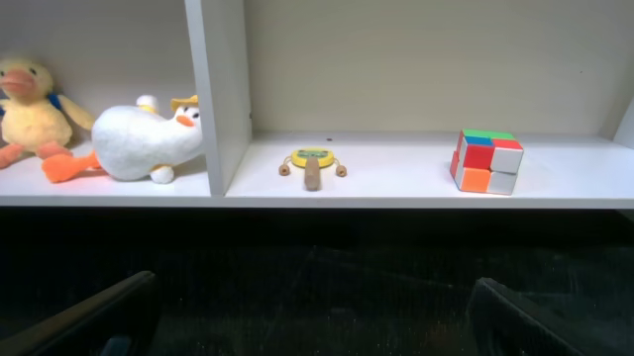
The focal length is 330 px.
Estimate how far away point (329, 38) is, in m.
0.420
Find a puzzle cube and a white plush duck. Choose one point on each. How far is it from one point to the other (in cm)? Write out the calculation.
Puzzle cube: pixel (489, 151), depth ≈ 30.0 cm
White plush duck: pixel (144, 143), depth ≈ 30.9 cm
Difference in the image plane ≈ 32.6 cm
Depth difference = 30.9 − 30.0 = 0.9 cm
Total distance = √(difference in the image plane² + depth difference²) = √(32.6² + 0.9²) = 32.6 cm
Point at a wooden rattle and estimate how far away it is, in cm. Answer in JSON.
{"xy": [311, 158], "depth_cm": 37.1}
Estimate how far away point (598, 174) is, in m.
0.358
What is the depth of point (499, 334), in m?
0.082
